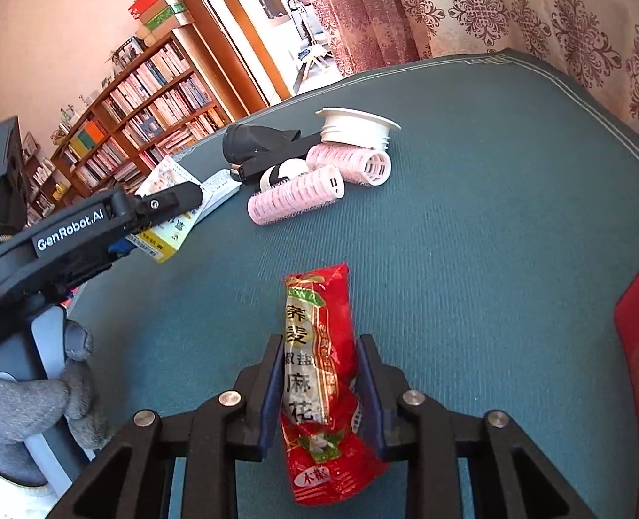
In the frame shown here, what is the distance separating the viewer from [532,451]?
0.150 ft

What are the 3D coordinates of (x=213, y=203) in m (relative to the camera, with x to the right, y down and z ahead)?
(-0.110, -0.059, 0.280)

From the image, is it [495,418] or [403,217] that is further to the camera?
[403,217]

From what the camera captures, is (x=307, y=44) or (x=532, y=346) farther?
(x=307, y=44)

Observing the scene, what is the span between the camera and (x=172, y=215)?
15.5cm

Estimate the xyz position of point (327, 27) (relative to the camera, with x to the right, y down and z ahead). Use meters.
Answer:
(0.023, -0.663, 0.620)

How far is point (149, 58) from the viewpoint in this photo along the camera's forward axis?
1124 millimetres

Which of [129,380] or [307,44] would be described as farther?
[307,44]

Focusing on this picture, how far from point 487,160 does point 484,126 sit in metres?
0.059

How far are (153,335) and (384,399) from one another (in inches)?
7.66

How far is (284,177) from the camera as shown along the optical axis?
22.5cm

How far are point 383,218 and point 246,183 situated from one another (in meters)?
0.170

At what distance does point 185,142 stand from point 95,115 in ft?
2.470

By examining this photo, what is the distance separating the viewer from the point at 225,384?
0.147 meters

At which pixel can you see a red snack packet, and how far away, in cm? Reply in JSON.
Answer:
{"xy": [318, 306], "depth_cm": 11.3}

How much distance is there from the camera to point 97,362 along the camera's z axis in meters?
0.210

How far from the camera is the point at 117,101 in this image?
130.1cm

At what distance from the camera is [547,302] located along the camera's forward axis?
0.105 meters
